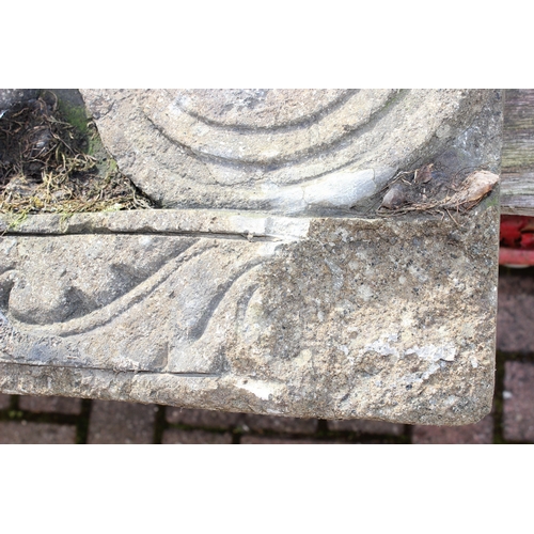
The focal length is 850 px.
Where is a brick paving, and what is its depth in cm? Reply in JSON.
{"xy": [50, 405], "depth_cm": 200.0}
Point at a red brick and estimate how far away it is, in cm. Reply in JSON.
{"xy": [455, 434], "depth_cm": 191.4}
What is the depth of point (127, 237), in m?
1.491
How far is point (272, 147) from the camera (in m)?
1.482
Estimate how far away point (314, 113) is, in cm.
147.7
